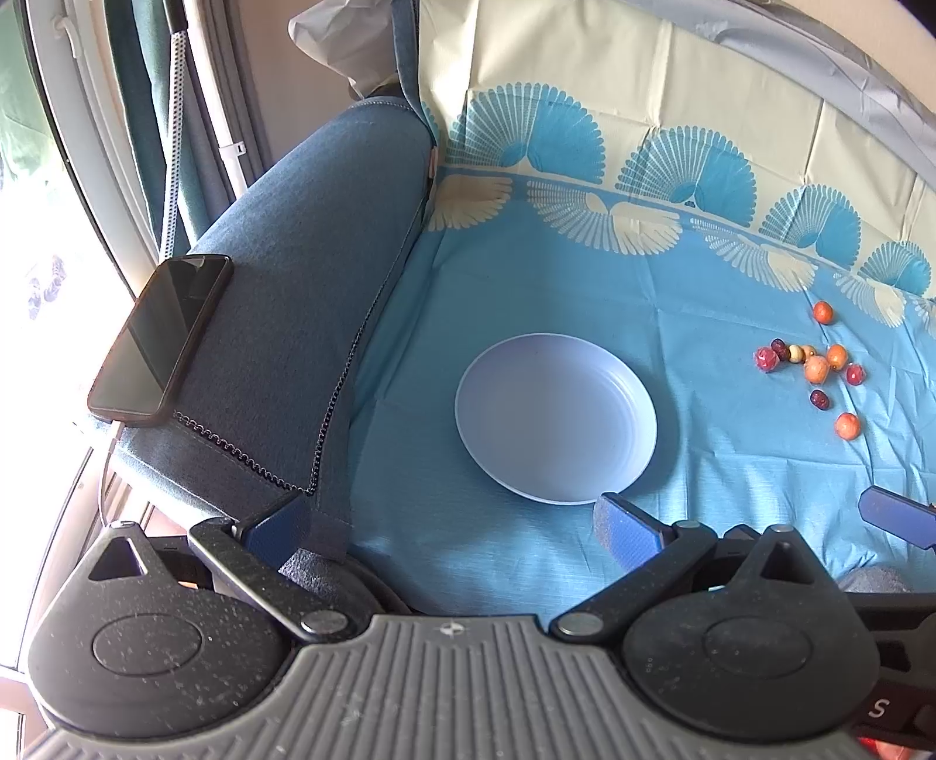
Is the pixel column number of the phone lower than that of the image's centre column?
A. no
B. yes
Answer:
B
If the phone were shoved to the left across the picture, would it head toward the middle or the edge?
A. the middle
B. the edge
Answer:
B
